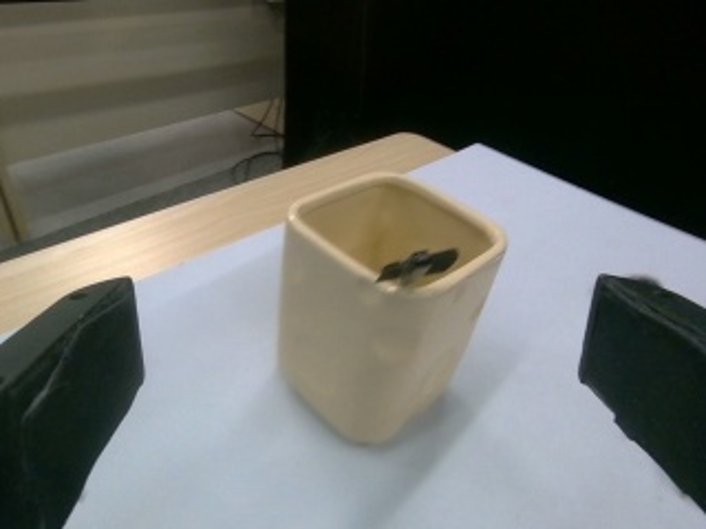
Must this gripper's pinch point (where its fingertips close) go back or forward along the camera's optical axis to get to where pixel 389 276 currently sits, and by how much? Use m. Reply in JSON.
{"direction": "forward", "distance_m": 0.057}

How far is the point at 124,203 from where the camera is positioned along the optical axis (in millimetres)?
1513

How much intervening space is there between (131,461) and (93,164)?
1574 mm

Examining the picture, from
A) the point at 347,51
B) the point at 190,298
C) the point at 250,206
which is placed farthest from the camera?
the point at 347,51

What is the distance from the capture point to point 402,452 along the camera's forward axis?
249 mm

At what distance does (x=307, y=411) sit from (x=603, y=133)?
0.897 meters

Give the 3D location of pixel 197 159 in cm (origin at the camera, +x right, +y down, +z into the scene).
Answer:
(-59.5, -40.0, 177.5)

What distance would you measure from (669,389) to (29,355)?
94 mm

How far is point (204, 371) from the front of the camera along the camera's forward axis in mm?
266

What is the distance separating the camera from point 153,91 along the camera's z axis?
138.0 cm

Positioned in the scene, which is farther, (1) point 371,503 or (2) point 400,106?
(2) point 400,106

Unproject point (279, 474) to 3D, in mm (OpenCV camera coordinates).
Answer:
(-36, 102, 227)

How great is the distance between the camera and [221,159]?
1.857 metres

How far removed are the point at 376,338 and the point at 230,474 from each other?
0.103 metres

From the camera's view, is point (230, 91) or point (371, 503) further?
point (230, 91)

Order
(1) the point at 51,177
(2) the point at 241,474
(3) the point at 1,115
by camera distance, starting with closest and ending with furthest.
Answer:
1. (2) the point at 241,474
2. (3) the point at 1,115
3. (1) the point at 51,177

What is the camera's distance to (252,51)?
1591 mm

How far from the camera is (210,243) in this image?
1.290 feet

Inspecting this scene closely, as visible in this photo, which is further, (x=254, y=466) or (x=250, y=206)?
(x=250, y=206)

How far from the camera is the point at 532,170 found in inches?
21.71

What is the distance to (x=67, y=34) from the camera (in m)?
1.127

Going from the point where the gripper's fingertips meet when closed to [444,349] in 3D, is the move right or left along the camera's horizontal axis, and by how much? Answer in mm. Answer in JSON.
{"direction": "right", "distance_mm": 41}

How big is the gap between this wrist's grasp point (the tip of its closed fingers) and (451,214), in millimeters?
139

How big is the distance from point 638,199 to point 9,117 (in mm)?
1421

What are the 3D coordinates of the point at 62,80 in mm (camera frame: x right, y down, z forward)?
(-755, -481, 1173)

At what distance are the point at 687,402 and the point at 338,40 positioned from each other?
4.495ft

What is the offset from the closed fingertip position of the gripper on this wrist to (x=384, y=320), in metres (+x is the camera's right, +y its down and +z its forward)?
(0.012, 0.015, 0.073)
